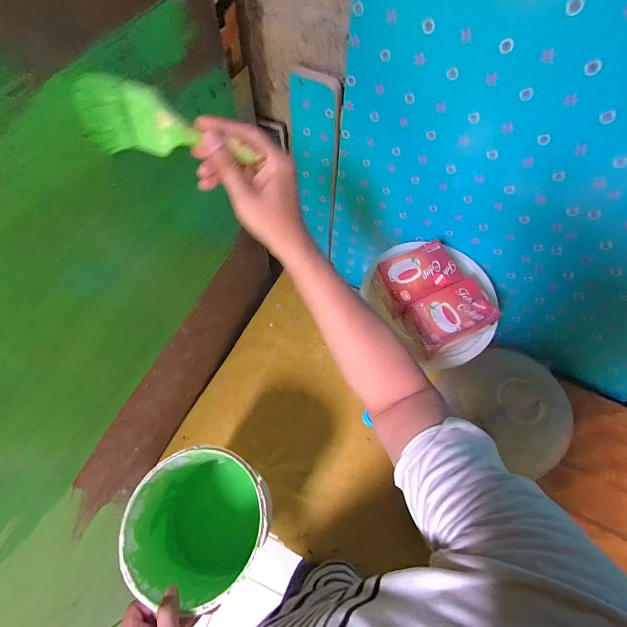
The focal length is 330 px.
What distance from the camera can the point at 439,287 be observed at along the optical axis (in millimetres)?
537

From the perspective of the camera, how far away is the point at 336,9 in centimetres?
45.5

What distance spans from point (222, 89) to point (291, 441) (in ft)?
2.206

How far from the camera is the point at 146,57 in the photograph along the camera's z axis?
338 mm

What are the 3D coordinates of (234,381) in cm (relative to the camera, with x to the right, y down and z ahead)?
(-18.9, 16.4, 78.6)

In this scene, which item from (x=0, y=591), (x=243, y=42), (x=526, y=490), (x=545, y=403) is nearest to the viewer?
(x=526, y=490)

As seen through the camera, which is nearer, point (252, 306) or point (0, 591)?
point (0, 591)

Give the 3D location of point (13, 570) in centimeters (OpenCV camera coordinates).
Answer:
(-39.2, 33.6, 42.7)

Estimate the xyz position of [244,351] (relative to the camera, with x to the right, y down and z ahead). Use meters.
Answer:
(-0.171, 0.094, 0.812)

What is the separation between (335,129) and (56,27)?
0.395 metres

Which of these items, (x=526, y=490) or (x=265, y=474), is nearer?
(x=526, y=490)

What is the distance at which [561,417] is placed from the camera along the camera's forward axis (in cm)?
66.7

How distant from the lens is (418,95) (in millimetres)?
468

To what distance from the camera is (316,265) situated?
0.347m

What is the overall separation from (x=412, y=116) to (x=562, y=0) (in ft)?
0.627

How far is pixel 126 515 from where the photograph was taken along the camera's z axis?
0.422 meters

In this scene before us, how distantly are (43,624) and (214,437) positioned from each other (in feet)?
1.236

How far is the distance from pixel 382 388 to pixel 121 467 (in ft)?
1.636

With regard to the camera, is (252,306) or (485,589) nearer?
(485,589)

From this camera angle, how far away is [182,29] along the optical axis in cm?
36.8

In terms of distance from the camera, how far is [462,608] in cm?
22.1

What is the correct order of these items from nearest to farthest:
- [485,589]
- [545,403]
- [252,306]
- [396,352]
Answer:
[485,589]
[396,352]
[545,403]
[252,306]

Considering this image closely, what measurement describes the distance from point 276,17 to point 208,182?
35.7cm
